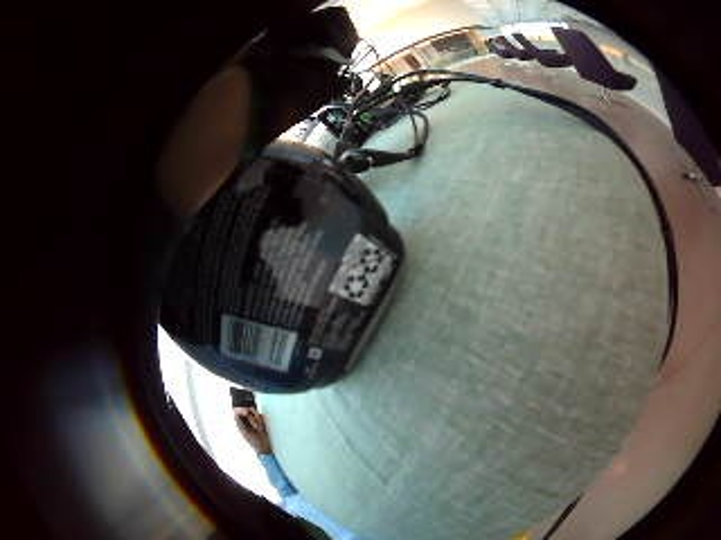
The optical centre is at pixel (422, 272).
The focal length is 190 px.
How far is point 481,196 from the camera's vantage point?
8.2cm

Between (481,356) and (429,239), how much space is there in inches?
2.29

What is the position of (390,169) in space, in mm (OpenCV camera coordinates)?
(-28, -89, 143)

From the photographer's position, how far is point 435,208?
0.313 feet

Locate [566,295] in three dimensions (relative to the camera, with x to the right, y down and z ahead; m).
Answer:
(0.050, 0.008, 0.051)

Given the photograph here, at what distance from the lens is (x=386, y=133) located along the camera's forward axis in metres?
0.217

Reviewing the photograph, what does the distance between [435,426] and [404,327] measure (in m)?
0.050

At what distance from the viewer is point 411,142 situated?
16.5 cm

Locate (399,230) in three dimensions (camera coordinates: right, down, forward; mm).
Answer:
(-13, -24, 105)

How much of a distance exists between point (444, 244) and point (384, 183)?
0.291 feet

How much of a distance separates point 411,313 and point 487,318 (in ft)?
0.114

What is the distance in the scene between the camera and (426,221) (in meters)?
0.095

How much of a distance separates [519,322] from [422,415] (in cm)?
5.9

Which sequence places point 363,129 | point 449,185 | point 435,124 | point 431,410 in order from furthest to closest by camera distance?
1. point 363,129
2. point 435,124
3. point 449,185
4. point 431,410

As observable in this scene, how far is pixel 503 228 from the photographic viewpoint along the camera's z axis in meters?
0.071

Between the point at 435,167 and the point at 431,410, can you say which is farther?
the point at 435,167

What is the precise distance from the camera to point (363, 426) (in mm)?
85

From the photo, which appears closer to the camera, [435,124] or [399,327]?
[399,327]

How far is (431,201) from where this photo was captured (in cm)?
9.9

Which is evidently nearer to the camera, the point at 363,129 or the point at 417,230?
the point at 417,230

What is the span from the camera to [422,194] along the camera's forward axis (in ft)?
0.346

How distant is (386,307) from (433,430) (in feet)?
0.214

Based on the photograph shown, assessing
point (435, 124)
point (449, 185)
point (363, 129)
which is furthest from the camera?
point (363, 129)
